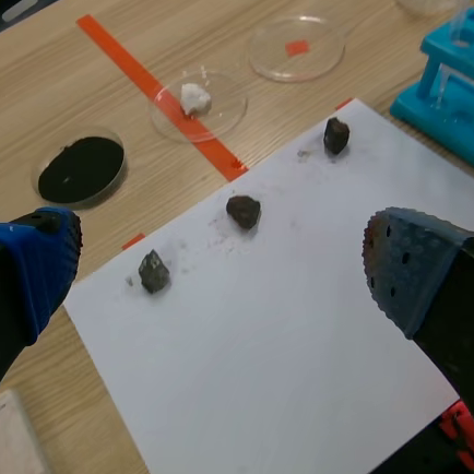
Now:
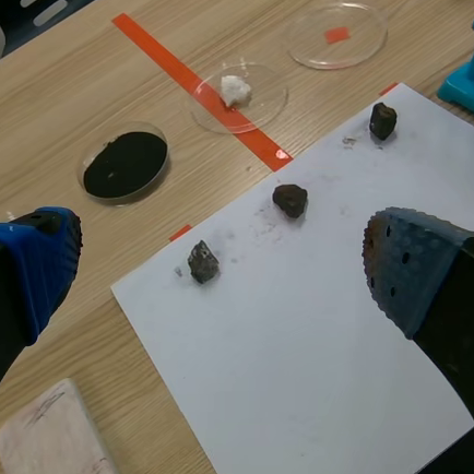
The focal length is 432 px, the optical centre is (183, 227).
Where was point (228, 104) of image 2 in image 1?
[187, 112]
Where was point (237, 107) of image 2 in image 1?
[196, 116]
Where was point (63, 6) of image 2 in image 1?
[34, 1]
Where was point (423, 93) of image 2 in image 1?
[376, 109]
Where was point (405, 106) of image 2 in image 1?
[358, 122]
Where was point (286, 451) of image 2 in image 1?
[227, 465]
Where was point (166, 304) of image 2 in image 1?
[115, 313]
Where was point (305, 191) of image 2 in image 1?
[258, 203]
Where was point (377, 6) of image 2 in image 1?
[337, 21]
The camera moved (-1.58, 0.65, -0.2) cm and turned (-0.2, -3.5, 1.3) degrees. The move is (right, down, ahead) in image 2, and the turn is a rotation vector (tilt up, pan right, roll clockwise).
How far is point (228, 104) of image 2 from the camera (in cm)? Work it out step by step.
In image 1: (187, 112)
Lens distortion: small
Without the rotation = (187, 112) rotated by (0.2, 3.5, -1.3) degrees = (211, 110)
Disparity in x = 211 − 228 = -17 px
Pixels from centre = 211 − 183 = 28 px
Depth = (focal length × move right − pixels from centre × move ahead) ÷ disparity = (432 × (-1.58) − 28 × (-0.2)) ÷ (-17) = (-682.56 − (-5.6)) ÷ (-17) = -676.96 ÷ (-17) = 39.8 cm
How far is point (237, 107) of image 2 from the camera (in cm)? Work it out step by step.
In image 1: (196, 116)
Lens distortion: small
Without the rotation = (196, 116) rotated by (0.2, 3.5, -1.3) degrees = (220, 113)
Disparity in x = 220 − 237 = -17 px
Pixels from centre = 220 − 183 = 37 px
Depth = (focal length × move right − pixels from centre × move ahead) ÷ disparity = (432 × (-1.58) − 37 × (-0.2)) ÷ (-17) = (-682.56 − (-7.4)) ÷ (-17) = -675.16 ÷ (-17) = 39.7 cm
